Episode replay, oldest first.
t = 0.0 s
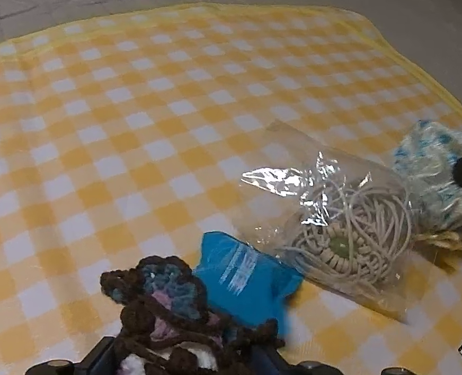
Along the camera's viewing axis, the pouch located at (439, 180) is 0.23 metres out.
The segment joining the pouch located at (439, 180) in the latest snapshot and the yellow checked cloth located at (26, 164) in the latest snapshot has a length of 0.28 metres.
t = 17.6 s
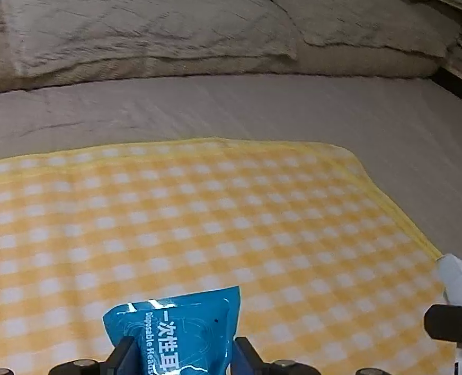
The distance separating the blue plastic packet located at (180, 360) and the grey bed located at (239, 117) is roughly 0.63 metres.
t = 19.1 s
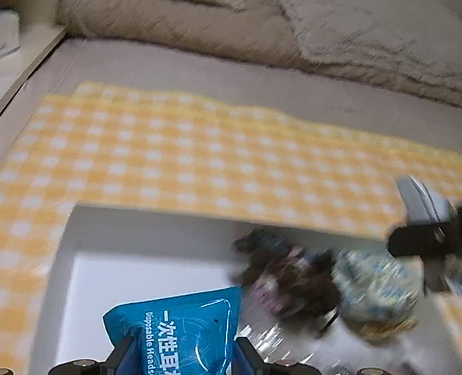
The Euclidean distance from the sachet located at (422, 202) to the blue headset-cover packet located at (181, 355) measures 0.15 metres.
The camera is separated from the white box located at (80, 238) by 0.31 metres.
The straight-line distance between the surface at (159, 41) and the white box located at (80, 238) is 0.62 metres.
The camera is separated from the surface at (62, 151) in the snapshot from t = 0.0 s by 0.27 metres.
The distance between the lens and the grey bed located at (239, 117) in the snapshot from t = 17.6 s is 0.73 metres.
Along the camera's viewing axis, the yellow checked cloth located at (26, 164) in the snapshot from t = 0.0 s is 0.26 metres out.
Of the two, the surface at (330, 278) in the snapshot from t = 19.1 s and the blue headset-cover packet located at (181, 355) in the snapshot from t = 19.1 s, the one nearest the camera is the blue headset-cover packet located at (181, 355) in the snapshot from t = 19.1 s.
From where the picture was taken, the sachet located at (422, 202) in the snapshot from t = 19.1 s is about 0.20 metres away.
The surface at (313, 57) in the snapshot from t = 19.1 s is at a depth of 0.87 metres.
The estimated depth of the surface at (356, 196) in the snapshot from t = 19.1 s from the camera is 0.51 metres.
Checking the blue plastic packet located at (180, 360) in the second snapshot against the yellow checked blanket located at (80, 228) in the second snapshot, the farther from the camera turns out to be the yellow checked blanket.
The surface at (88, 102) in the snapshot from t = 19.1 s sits 0.54 metres from the camera.
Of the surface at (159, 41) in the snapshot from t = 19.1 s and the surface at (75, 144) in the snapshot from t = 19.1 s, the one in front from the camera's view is the surface at (75, 144) in the snapshot from t = 19.1 s.
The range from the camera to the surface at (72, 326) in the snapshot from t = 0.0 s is 0.18 metres.
